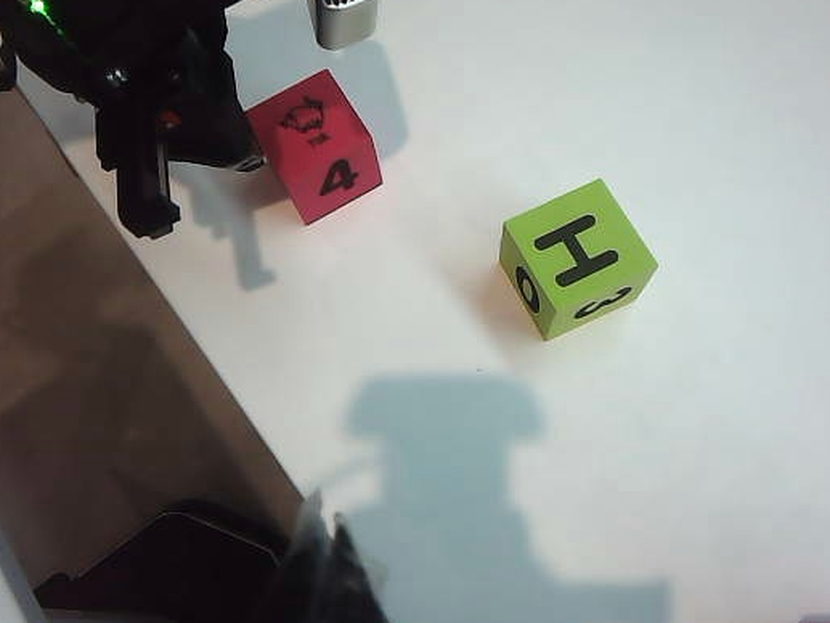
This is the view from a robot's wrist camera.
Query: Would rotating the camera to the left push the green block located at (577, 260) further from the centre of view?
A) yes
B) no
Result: A
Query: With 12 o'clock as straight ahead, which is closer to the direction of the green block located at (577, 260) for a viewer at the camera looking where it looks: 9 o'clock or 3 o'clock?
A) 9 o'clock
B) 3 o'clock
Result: B
